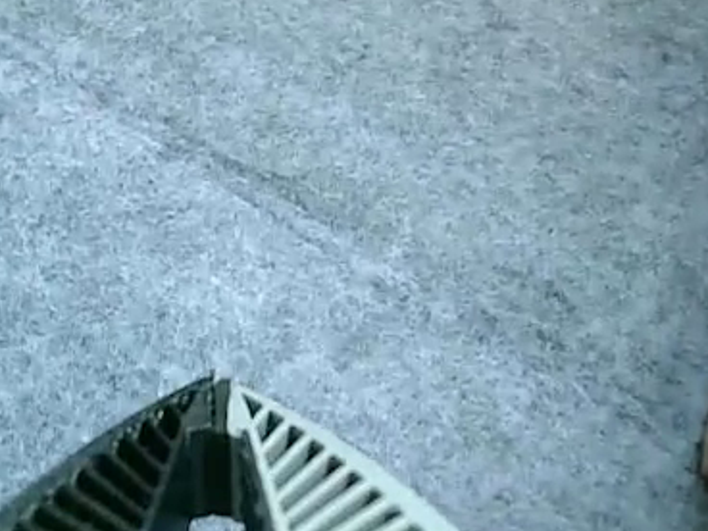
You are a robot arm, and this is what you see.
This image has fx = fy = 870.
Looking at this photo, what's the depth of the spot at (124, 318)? 17.0 centimeters
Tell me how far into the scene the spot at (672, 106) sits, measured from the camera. 22.5 centimeters
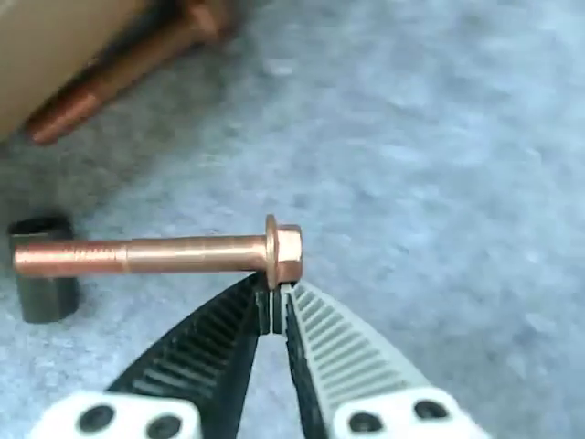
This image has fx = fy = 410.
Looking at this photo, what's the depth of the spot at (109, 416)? 7.3 centimeters
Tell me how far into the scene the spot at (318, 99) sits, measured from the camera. 12.9 centimeters
